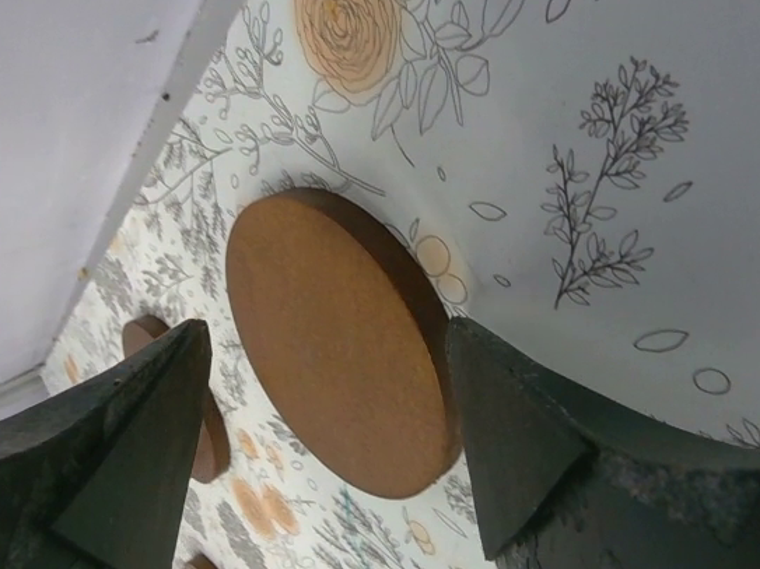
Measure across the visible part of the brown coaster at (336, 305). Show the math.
Physical size ≈ 10.1 cm
Edge pixels: (276, 194), (423, 488)
Size in pixels = √((423 − 276)² + (488 − 194)²) = 329 px
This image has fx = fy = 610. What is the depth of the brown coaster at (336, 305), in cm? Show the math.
Distance from the camera = focal length × physical size ÷ size in pixels = 610 × 10.1 ÷ 329 = 18.7 cm
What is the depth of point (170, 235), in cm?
29.3
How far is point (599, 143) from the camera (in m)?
0.114
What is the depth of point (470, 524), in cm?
19.2
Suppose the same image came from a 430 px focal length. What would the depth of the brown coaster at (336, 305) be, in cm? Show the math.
Distance from the camera = focal length × physical size ÷ size in pixels = 430 × 10.1 ÷ 329 = 13.2 cm
